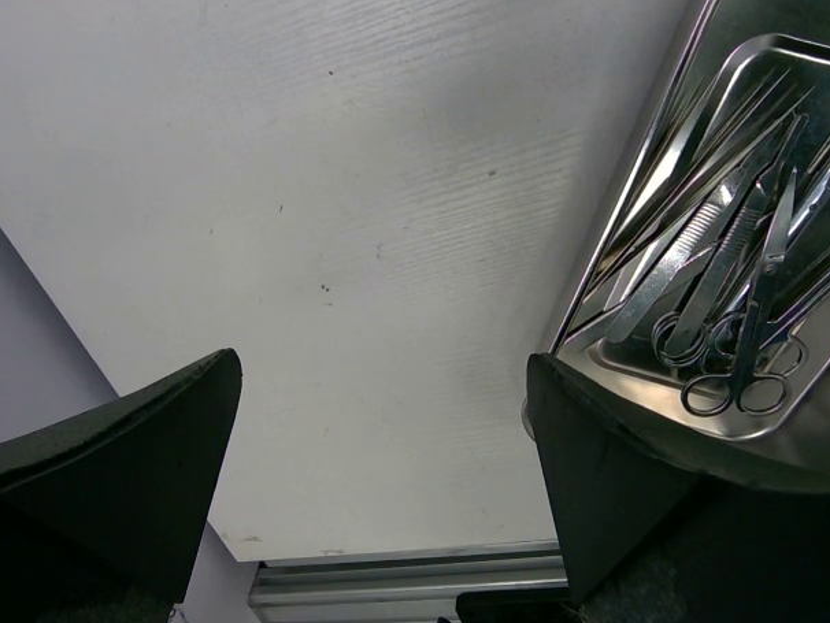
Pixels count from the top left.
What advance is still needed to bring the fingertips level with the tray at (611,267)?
about 0.10 m
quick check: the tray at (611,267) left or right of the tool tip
right
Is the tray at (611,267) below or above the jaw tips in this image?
above
